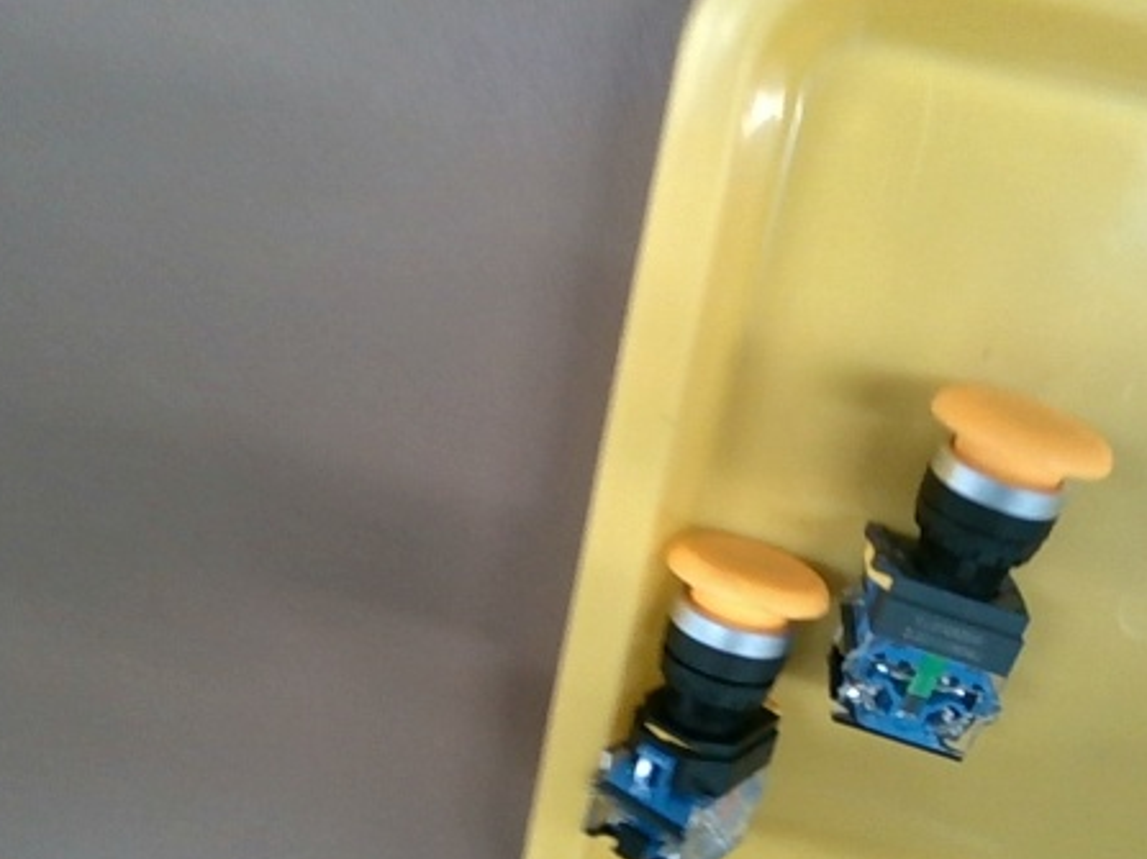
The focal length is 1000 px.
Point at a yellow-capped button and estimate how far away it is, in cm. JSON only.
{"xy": [1025, 442], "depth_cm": 20.4}
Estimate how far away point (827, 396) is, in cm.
23.3
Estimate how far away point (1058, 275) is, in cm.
21.8
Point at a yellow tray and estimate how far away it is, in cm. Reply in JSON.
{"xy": [1127, 173], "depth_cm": 20.9}
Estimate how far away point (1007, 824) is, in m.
0.27
